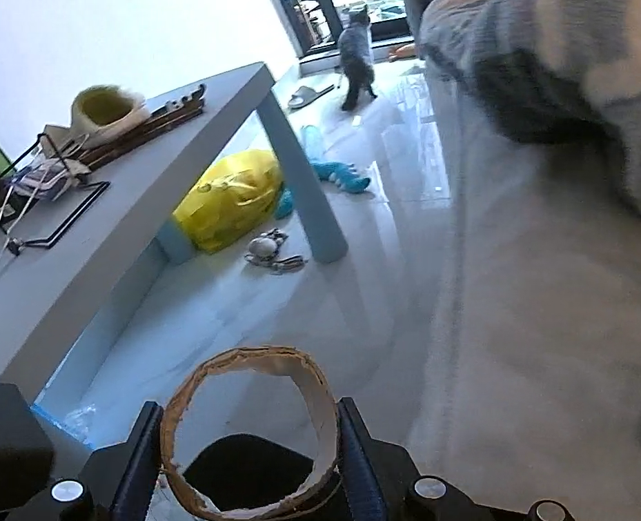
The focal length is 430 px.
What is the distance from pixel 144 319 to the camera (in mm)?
1018

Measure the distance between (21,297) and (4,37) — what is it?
2.521ft

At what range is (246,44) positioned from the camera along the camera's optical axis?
1.676 metres

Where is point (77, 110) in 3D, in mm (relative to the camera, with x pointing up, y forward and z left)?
(256, 577, 381)

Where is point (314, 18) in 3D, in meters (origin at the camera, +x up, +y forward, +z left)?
(1.302, 2.026, -0.020)

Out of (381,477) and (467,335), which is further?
(467,335)

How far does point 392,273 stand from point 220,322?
394 mm

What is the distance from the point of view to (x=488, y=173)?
31.1 centimetres

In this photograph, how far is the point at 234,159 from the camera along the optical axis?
118.8 cm

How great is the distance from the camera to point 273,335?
85.0 centimetres

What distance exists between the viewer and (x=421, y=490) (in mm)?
74

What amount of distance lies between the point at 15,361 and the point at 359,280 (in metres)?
0.694

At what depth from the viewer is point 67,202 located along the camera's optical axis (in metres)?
0.511

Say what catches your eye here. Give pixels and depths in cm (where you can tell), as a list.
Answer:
- small grey cat (357,53): 157.5 cm
- brown cardboard tape ring (250,434)
- long light-blue bench (139,219): 43.0 cm
- yellow plastic bag (232,198): 109.6 cm

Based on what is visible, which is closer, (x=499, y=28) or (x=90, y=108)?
(x=499, y=28)

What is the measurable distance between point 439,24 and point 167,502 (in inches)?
23.73

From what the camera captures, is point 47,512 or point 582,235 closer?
point 47,512

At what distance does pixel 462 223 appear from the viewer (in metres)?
0.301
